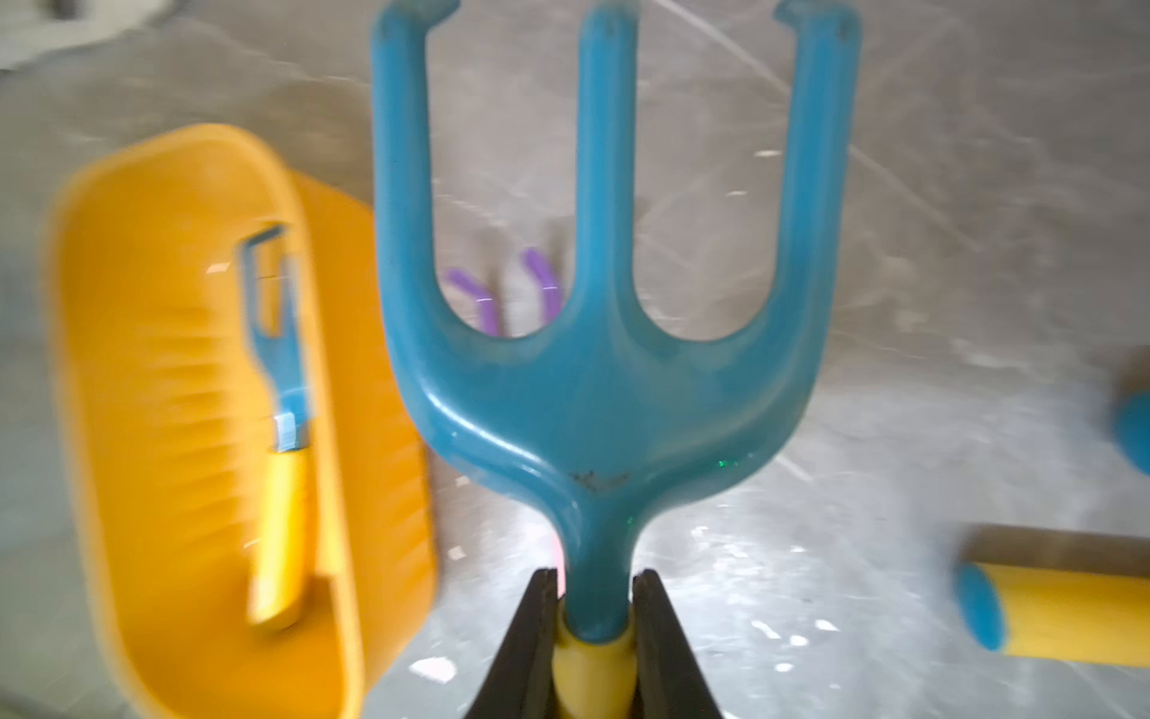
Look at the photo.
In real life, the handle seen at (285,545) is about 99 mm long.
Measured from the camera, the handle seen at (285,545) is 225 mm away.
